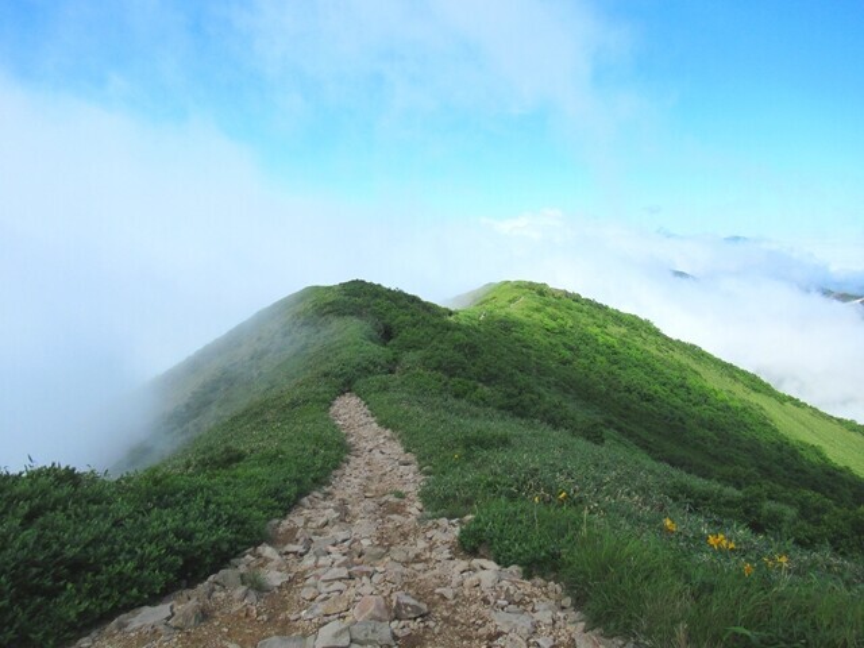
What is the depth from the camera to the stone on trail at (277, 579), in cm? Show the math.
Edge pixels: (262, 576), (289, 577)
Physical size parallel to the image plane: about 33.5 cm
Size in pixels = sqrt((289 - 262)^2 + (577 - 576)^2) = 27 px
Focal length: about 530 px
Depth = focal length * physical size / size in pixels = 530 * 33.5 / 27 = 657.6 cm
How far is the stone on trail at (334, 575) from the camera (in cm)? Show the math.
Edge pixels: (319, 578), (349, 575)
Physical size parallel to the image plane: about 36.3 cm
Size in pixels = sqrt((349 - 319)^2 + (578 - 575)^2) = 30 px
Depth = focal length * physical size / size in pixels = 530 * 36.3 / 30 = 641.3 cm
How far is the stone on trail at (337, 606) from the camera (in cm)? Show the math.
Edge pixels: (321, 608), (349, 603)
Physical size parallel to the image plane: about 30.7 cm
Size in pixels = sqrt((349 - 321)^2 + (608 - 603)^2) = 28 px
Depth = focal length * physical size / size in pixels = 530 * 30.7 / 28 = 581.1 cm
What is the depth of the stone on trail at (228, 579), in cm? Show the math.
Edge pixels: (210, 580), (241, 580)
Physical size parallel to the image plane: about 37.3 cm
Size in pixels = 241 - 210 = 31 px
Depth = focal length * physical size / size in pixels = 530 * 37.3 / 31 = 637.7 cm
